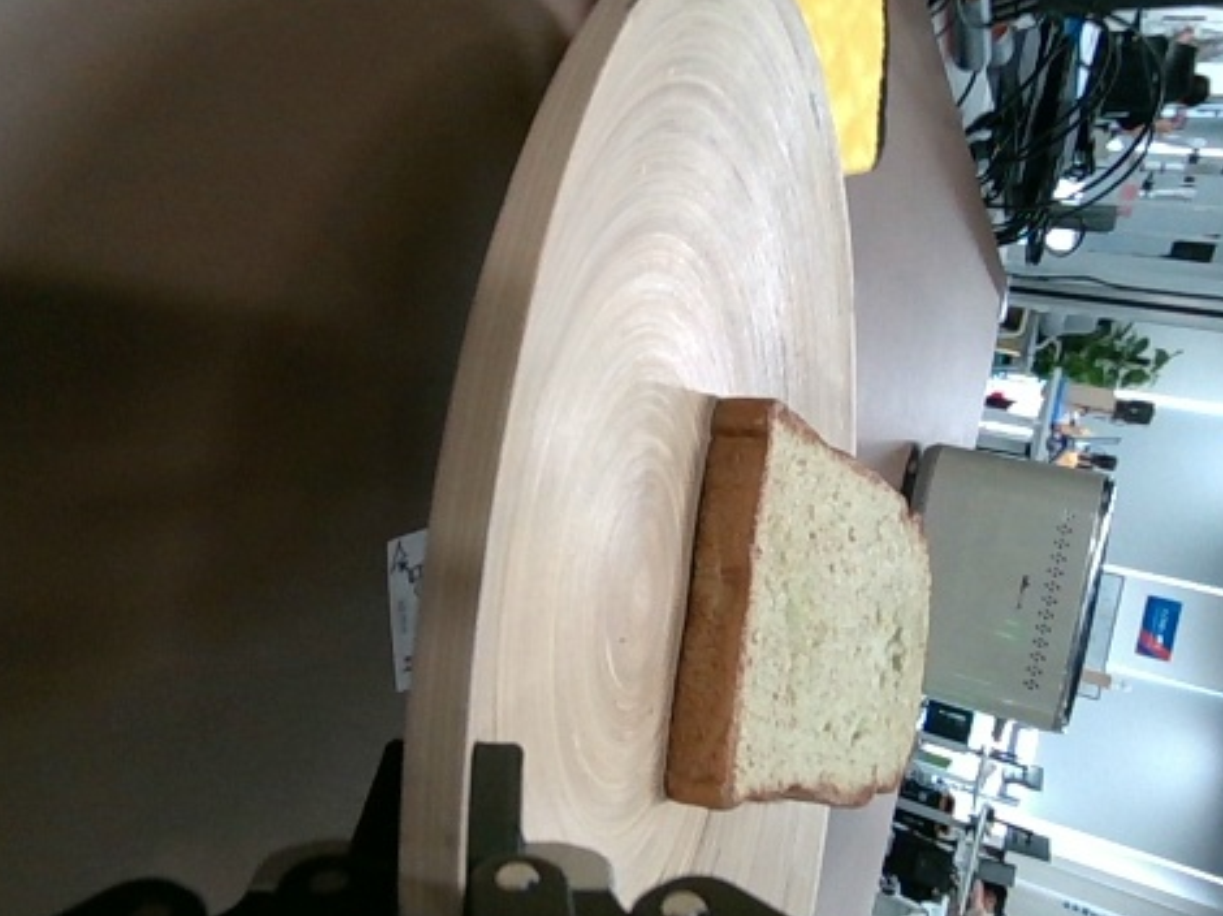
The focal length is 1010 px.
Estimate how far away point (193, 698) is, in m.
0.190
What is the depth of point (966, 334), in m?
1.199
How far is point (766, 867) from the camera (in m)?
0.319
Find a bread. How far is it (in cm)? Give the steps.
Pixel: (800, 680)
Opposite edges: (784, 796), (830, 448)
Apparent size = sqrt((830 - 784)^2 + (796 - 448)^2) = 351 px
Physical size ≈ 10.3 cm
Depth = focal length * physical size / apparent size = 1010 * 10.3 / 351 = 29.6 cm
